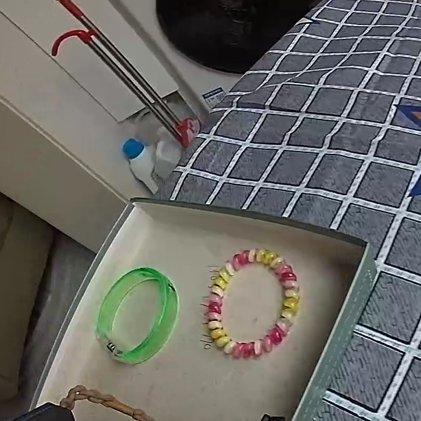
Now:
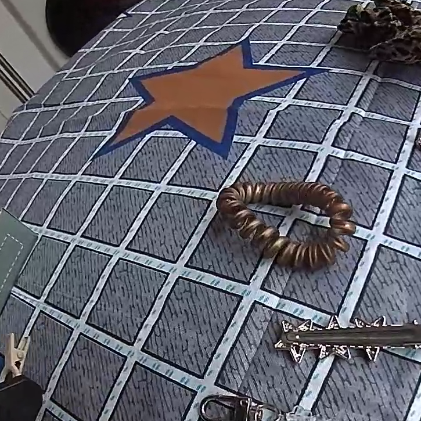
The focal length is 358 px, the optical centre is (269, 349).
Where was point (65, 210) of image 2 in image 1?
[407, 249]
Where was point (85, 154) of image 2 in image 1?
[395, 185]
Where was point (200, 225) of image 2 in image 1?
out of view
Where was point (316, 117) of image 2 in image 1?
out of view
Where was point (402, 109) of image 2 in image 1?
out of view
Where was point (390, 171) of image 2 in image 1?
out of view
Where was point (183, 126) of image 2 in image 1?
out of view
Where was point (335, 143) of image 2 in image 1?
out of view
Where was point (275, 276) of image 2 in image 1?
out of view
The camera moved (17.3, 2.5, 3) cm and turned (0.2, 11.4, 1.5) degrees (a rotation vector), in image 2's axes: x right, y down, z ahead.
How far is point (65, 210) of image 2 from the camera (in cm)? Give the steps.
Match in image 1: (407, 249)
Lens distortion: too large to triangulate
Depth by eye ≈ 19.0 cm
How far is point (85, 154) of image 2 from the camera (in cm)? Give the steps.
Match in image 1: (395, 185)
Lens distortion: too large to triangulate
Depth by eye ≈ 20.5 cm
